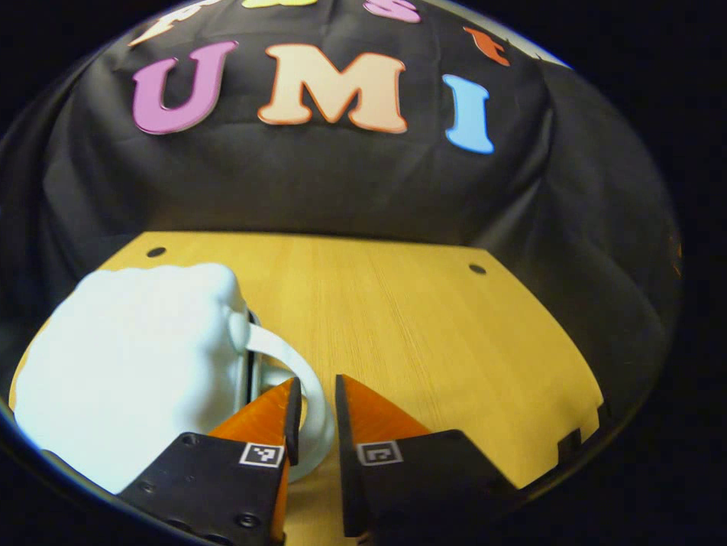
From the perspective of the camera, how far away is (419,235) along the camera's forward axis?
28.44 inches

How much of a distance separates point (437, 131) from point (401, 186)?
0.732 feet

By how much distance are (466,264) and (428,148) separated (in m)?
0.378

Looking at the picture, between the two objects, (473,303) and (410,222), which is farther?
(410,222)

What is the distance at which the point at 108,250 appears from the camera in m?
0.443

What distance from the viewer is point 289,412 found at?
9.3cm

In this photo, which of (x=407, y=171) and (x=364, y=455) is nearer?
(x=364, y=455)

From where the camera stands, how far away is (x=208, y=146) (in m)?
0.417

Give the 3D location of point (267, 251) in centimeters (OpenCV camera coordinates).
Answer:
(-22.2, -5.7, 53.6)

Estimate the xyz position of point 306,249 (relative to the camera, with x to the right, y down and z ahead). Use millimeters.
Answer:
(-136, -64, 575)

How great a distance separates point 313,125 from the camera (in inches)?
18.53

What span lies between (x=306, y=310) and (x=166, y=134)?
0.584 m

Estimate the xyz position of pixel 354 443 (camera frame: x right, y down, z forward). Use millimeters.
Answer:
(1, 74, 73)

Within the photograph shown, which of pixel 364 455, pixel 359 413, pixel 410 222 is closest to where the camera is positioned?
pixel 364 455

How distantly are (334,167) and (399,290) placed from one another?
37.3 cm

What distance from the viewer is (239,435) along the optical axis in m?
0.068

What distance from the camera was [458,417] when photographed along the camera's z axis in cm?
25.0

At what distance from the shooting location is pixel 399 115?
0.508 meters

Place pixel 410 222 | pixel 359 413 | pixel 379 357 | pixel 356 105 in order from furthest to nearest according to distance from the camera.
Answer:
1. pixel 410 222
2. pixel 356 105
3. pixel 379 357
4. pixel 359 413

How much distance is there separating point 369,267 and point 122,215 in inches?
28.78

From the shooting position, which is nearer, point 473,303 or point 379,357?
point 379,357

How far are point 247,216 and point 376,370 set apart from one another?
521mm

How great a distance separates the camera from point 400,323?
40.6cm
